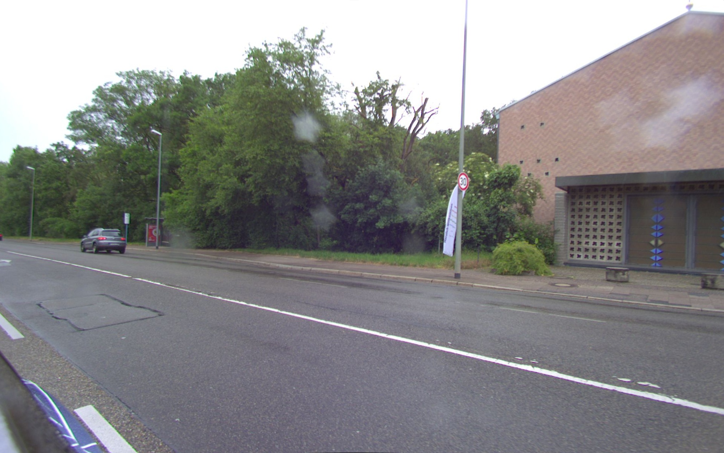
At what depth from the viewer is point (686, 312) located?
799cm

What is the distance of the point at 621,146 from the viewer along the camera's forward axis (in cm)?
1966

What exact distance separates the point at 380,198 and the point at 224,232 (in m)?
15.5

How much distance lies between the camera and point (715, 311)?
26.3ft

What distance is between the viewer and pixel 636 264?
1633 centimetres

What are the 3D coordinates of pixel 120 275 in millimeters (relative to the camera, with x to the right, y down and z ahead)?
(-8084, 1660, 12894)

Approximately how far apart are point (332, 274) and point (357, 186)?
6675mm

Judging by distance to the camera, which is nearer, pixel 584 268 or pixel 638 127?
pixel 584 268

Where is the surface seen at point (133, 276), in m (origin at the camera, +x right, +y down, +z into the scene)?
(-7.40, 1.66, 12.51)

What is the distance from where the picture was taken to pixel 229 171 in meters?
25.7

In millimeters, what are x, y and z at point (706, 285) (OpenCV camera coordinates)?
(11374, 1916, 12233)

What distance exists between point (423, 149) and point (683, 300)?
119 ft

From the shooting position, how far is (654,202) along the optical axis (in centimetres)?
1597

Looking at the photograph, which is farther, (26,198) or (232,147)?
(26,198)

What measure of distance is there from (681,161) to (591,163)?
3.72 m

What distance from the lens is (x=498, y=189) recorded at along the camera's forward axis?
18.4m

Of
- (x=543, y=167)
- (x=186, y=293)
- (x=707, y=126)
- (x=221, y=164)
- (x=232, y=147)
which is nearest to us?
(x=186, y=293)

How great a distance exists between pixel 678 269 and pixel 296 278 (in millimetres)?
15248

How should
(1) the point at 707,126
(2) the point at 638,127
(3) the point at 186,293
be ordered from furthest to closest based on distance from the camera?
1. (2) the point at 638,127
2. (1) the point at 707,126
3. (3) the point at 186,293

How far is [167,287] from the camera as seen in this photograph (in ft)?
32.8

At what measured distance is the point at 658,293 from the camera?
9821 millimetres

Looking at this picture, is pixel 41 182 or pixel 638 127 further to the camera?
pixel 41 182

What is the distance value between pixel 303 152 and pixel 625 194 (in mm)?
15331
